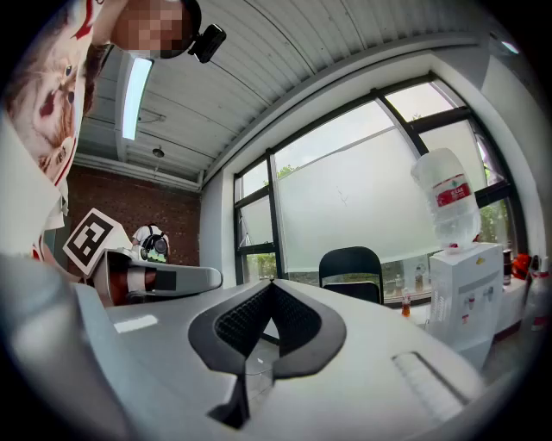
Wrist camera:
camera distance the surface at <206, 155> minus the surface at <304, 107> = 98 cm
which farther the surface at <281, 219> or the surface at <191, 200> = the surface at <191, 200>
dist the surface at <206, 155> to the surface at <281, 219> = 192 cm
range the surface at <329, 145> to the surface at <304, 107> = 54 cm
